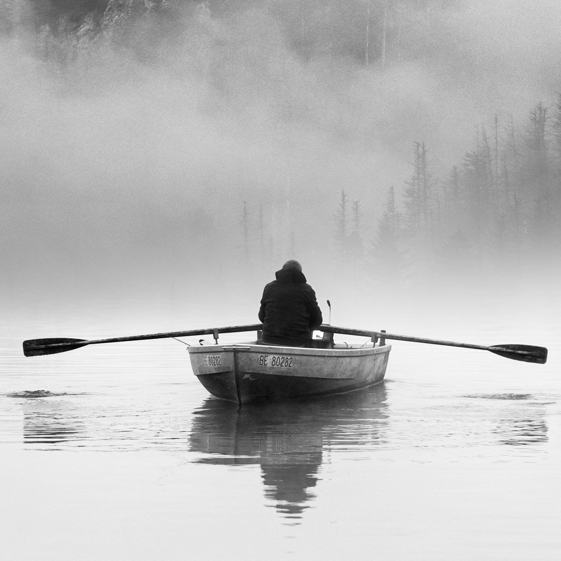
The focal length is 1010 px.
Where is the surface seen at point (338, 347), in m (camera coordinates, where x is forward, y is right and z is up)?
(19.80, 1.14, -1.30)

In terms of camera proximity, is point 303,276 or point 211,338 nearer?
point 303,276

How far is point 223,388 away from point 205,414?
1000 mm

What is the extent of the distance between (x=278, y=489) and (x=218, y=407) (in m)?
6.85

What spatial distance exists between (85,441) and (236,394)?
4.00 meters

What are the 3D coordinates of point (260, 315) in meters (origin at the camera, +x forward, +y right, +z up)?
(16.20, -0.32, -0.56)

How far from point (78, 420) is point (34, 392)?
4.46 metres

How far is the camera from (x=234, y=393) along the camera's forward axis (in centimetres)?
1540

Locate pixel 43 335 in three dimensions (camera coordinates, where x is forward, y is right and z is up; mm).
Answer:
(41344, -9678, -2244)

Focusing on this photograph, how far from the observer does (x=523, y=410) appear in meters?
15.0

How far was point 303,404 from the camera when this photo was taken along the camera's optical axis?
616 inches

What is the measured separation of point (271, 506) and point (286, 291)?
25.4 ft

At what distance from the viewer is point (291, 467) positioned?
9922mm

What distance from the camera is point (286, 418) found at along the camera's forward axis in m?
14.0

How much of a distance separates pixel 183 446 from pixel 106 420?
9.07ft

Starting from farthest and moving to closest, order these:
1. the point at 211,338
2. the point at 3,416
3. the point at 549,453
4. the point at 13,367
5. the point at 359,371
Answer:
the point at 211,338
the point at 13,367
the point at 359,371
the point at 3,416
the point at 549,453

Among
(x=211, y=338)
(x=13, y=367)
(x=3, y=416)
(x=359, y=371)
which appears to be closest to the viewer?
(x=3, y=416)

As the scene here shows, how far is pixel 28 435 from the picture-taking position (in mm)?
12305

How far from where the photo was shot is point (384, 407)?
1552cm

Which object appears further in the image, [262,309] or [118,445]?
[262,309]

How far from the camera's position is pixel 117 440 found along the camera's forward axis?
11.8m

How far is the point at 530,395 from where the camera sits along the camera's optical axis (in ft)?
56.6
